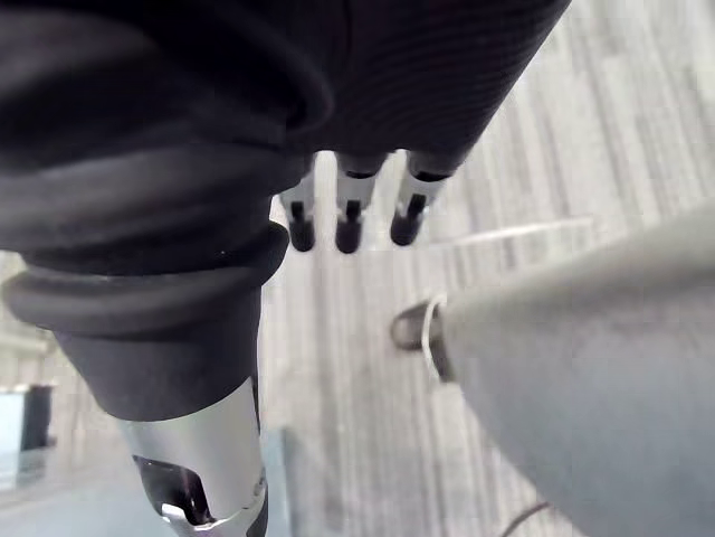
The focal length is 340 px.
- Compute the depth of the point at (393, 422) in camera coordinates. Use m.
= 0.516
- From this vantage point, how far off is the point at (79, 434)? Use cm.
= 66.4
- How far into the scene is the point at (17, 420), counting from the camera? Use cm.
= 59.6
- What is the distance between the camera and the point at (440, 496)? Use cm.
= 47.9
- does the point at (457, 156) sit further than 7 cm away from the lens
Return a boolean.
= True
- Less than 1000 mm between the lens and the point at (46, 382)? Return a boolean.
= True
